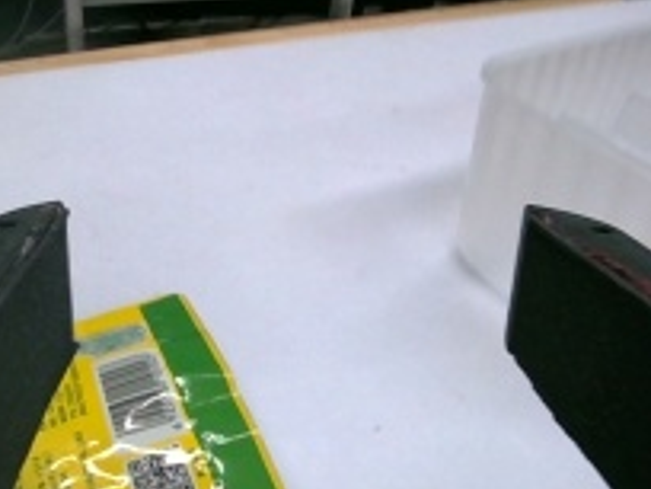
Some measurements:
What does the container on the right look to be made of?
It looks like translucent plastic.

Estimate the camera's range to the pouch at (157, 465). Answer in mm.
approx. 185 mm

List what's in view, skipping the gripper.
A yellow and green package, a translucent whitish container and a white work surface with a wooden edge.

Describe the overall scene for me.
Two dark gripper fingers frame a white work surface with a wooden edge at the back. A yellow and green package with a barcode lies at the lower left, partly behind the left finger. A translucent whitish container stands on the right, partly out of frame.

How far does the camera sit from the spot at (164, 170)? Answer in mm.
approx. 361 mm

